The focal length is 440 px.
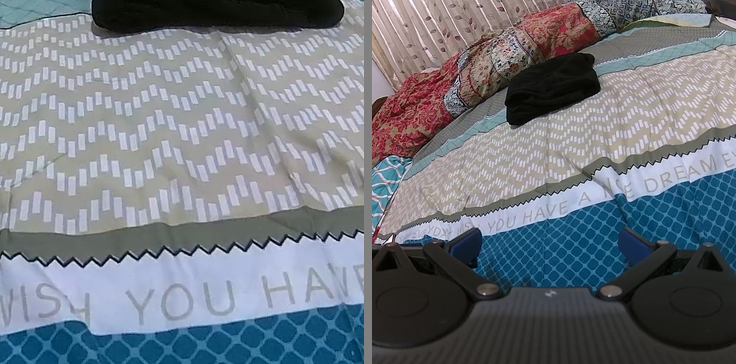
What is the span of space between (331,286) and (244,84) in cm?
17.3

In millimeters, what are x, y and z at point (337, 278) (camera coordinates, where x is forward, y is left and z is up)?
(217, -83, -46)

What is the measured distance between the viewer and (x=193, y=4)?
0.38m

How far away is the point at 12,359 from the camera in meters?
0.19

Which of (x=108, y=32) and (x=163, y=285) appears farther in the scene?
(x=108, y=32)

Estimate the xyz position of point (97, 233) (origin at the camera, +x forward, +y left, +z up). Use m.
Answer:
(0.238, 0.046, -0.028)

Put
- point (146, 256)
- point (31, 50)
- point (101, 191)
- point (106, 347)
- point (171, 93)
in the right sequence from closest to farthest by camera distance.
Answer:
point (106, 347) → point (146, 256) → point (101, 191) → point (171, 93) → point (31, 50)

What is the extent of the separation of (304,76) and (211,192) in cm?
15.0

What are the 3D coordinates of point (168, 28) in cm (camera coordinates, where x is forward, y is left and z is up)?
(39.2, 0.7, 14.1)

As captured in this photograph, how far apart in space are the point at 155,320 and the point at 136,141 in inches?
4.96

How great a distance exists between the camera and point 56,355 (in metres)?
0.19

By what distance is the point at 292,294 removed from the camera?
0.21m

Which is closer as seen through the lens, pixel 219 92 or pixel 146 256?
pixel 146 256

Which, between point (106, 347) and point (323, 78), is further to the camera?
point (323, 78)

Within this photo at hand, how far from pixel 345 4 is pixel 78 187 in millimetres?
344

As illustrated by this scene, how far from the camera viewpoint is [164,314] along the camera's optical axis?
0.21m

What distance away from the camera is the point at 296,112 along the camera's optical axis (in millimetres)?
306

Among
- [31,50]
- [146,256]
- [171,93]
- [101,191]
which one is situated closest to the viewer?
[146,256]

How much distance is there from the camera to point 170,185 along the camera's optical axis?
26.2 centimetres

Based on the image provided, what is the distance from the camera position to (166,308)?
210 mm

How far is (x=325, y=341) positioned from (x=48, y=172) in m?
0.19

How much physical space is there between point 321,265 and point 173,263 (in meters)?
0.08

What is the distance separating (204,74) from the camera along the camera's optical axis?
342mm
